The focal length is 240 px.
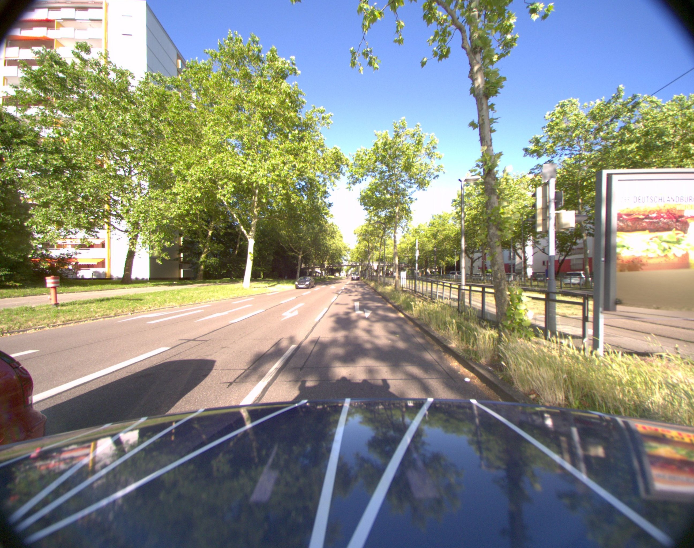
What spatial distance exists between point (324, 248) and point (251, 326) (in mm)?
43645

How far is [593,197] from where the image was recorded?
17.7m

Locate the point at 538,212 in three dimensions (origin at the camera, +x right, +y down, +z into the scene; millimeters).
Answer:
(4508, -1536, 5789)

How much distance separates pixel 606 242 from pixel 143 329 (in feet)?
38.2

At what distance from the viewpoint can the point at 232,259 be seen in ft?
125

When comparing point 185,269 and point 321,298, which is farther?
point 185,269

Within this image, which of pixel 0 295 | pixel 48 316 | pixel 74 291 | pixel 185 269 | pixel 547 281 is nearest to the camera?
pixel 547 281

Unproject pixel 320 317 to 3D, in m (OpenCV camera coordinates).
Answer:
(-1.09, 1.63, 9.67)

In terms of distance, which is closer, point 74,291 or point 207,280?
point 74,291

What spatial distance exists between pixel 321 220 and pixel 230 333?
20.3 meters

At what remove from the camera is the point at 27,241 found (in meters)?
14.2

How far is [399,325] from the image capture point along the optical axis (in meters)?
7.65

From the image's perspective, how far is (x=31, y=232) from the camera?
14.3 meters

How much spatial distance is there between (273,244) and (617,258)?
55219 millimetres

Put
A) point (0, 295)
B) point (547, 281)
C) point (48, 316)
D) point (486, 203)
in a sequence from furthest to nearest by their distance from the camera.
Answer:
point (0, 295) > point (48, 316) > point (547, 281) > point (486, 203)

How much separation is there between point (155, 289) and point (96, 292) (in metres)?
3.17

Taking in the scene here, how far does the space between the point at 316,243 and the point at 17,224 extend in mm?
33718

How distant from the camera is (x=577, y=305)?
3.63 m

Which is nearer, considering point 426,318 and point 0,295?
point 426,318

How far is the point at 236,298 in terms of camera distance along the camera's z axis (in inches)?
690

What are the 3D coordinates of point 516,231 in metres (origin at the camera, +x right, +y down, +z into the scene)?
(2.92, -0.78, 4.25)

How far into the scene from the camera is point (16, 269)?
1423cm

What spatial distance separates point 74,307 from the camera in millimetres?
10573
